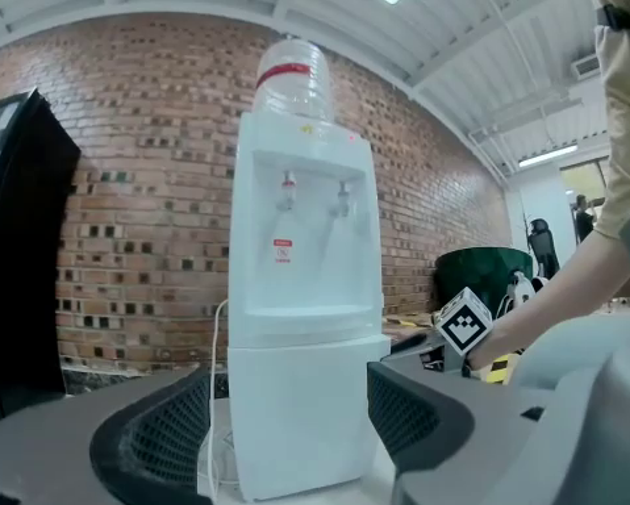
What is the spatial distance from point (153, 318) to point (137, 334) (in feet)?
0.307

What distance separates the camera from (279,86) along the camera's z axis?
45.5 cm

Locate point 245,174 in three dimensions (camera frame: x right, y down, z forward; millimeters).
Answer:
(-119, -139, 323)

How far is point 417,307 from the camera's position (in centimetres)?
131.4

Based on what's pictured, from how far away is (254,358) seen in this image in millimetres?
283

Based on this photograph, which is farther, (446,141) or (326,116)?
(446,141)

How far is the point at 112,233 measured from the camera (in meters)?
0.548

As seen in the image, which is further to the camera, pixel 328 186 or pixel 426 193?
pixel 426 193

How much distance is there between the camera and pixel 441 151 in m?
1.887

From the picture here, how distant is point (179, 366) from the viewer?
602 millimetres

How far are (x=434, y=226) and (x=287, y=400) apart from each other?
1706 millimetres

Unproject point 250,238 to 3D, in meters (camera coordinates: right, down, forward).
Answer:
(-0.107, -0.024, 0.318)

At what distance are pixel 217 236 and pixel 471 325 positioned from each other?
0.834 m

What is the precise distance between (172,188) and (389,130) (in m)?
1.578

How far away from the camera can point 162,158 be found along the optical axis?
673mm

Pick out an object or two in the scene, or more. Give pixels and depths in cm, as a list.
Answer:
- door [297, 414]: 29.8 cm

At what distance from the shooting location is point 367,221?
1.349ft

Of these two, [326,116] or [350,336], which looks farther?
[326,116]
